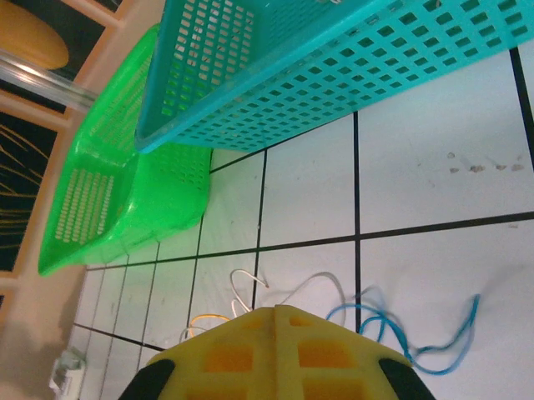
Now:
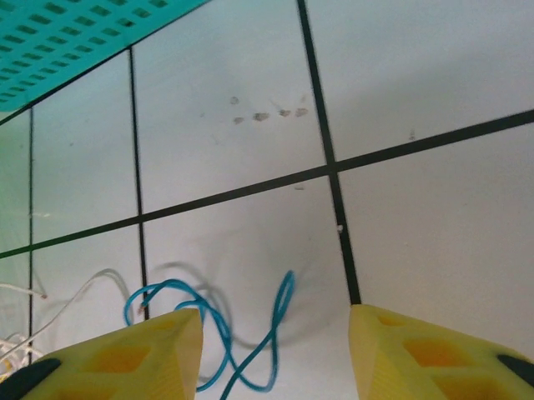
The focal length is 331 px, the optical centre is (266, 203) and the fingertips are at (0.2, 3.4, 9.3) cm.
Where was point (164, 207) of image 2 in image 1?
[381, 230]
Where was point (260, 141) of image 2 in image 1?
[475, 187]
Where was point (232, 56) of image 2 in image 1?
[450, 121]
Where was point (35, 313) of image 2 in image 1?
[257, 298]
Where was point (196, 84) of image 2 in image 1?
[414, 141]
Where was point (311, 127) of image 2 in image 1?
[526, 179]
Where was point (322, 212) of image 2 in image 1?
out of view
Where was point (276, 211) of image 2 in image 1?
[489, 242]
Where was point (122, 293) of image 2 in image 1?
[338, 291]
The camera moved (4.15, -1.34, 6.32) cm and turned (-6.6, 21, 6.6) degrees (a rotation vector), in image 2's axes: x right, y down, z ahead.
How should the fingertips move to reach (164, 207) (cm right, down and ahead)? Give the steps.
Match in image 1: (381, 230)
Lens distortion: small
Without the rotation = (381, 230) rotated by (6.6, -21, -6.6) degrees = (255, 185)
Disparity in x = 255 - 164 = 91 px
Pixels from centre = 255 - 266 = -11 px
Depth = (focal length * move right - pixels from centre * move ahead) / disparity = (331 * 4.15 - (-11) * 6.32) / 91 = (1373.65 - (-69.52)) / 91 = 1443.17 / 91 = 15.9 cm
Right of the camera = (x - centre x) * depth / focal length = (164 - 266) * 15.9 / 331 = -4.9 cm
Down from the camera = (y - centre y) * depth / focal length = (207 - 203) * 15.9 / 331 = 0.2 cm
From the fingertips = (right, down, depth) - fingertips = (-4.9, 0.2, 15.9) - (0.2, 3.4, 9.3) = (-5.1, -3.2, 6.6) cm
Between the fingers? no
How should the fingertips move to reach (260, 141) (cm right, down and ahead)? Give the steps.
Match in image 1: (475, 187)
Lens distortion: small
Without the rotation = (475, 187) rotated by (6.6, -21, -6.6) degrees = (329, 138)
Disparity in x = 329 - 260 = 69 px
Pixels from centre = 329 - 266 = 63 px
Depth = (focal length * move right - pixels from centre * move ahead) / disparity = (331 * 4.15 - 63 * 6.32) / 69 = (1373.65 - 398.16) / 69 = 975.49 / 69 = 14.1 cm
Right of the camera = (x - centre x) * depth / focal length = (260 - 266) * 14.1 / 331 = -0.3 cm
Down from the camera = (y - centre y) * depth / focal length = (141 - 203) * 14.1 / 331 = -2.6 cm
From the fingertips = (right, down, depth) - fingertips = (-0.3, -2.6, 14.1) - (0.2, 3.4, 9.3) = (-0.5, -6.0, 4.8) cm
Between the fingers? no
